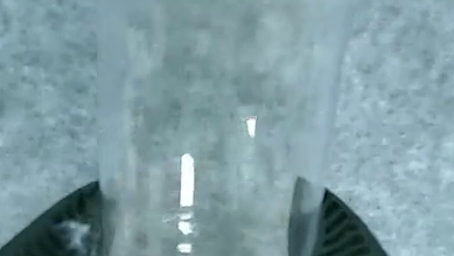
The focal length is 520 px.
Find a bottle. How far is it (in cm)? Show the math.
Pixel: (225, 9)
Edge pixels: (98, 97), (335, 97)
Size in pixels = 335 − 98 = 237 px
True size ≈ 5.3 cm
Depth = focal length × true size ÷ size in pixels = 520 × 5.3 ÷ 237 = 11.6 cm
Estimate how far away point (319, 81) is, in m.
0.116
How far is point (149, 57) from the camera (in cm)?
11.5
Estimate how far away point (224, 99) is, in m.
0.117
